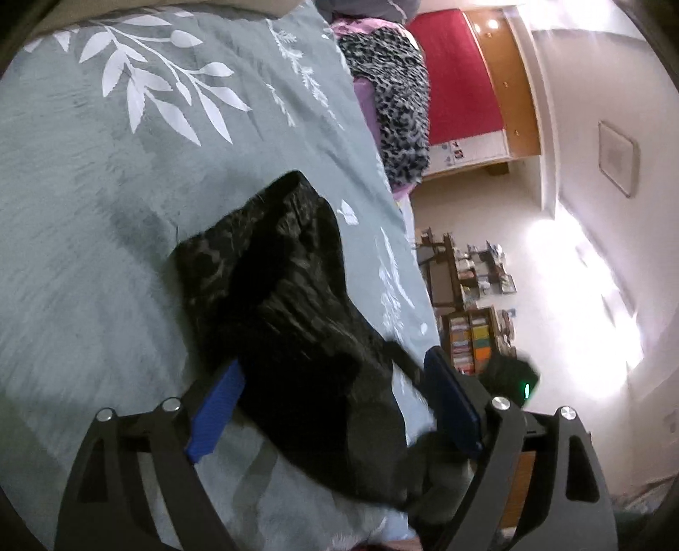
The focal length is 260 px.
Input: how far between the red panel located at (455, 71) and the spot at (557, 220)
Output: 2.95 m.
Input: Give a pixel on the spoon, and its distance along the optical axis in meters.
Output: I don't see any spoon in this image.
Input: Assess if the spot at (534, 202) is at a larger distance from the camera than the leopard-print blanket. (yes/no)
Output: Yes.
